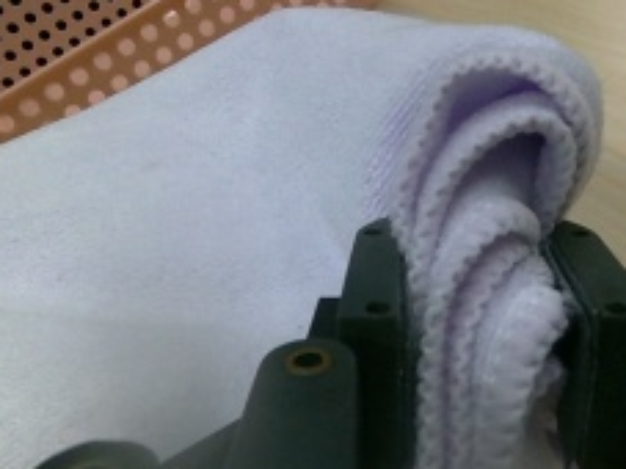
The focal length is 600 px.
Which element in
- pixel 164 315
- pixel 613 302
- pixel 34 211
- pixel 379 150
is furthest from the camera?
pixel 34 211

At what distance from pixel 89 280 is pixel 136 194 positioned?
28 mm

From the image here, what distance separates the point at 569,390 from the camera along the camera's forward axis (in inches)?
3.04

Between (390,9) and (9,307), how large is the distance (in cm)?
34.7

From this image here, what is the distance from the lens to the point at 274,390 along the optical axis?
66 millimetres

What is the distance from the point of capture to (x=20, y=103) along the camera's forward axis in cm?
34.8

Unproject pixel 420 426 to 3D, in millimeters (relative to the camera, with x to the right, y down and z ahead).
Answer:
(15, 26, 81)

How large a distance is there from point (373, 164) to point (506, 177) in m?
0.03

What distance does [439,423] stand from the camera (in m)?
0.08

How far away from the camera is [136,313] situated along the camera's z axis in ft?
0.43

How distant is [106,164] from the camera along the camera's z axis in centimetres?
17.2

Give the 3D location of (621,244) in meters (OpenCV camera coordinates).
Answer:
(0.123, 0.004, 0.223)

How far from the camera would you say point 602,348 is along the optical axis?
70 millimetres

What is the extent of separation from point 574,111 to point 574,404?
0.04 metres

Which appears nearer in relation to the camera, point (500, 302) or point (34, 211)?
point (500, 302)

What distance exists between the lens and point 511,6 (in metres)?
0.36

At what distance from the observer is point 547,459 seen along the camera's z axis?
0.08m

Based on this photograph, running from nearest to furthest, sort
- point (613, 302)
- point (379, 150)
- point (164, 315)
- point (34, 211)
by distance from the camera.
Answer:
1. point (613, 302)
2. point (379, 150)
3. point (164, 315)
4. point (34, 211)

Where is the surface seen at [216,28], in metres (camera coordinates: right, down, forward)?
(-0.057, -0.125, 0.379)

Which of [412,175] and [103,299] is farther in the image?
[103,299]

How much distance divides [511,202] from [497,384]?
0.03 m

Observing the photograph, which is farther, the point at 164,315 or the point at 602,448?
the point at 164,315
